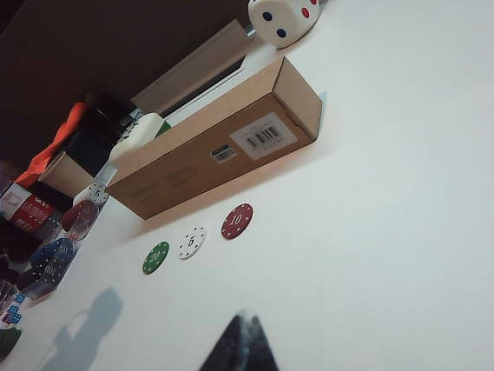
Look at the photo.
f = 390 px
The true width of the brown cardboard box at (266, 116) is 9 cm.
